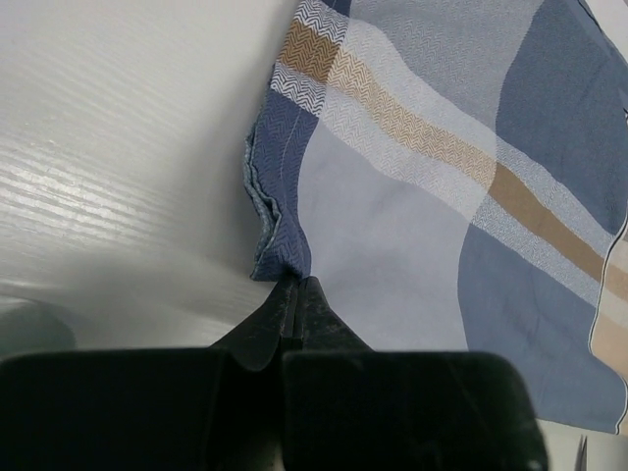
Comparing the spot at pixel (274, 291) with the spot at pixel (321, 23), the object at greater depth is the spot at pixel (321, 23).
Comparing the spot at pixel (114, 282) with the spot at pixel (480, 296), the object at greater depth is the spot at pixel (480, 296).
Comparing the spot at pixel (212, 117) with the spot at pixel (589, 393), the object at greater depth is the spot at pixel (589, 393).
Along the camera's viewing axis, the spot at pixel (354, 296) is 0.219 m out.
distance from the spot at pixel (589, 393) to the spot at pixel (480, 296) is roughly 0.164 m
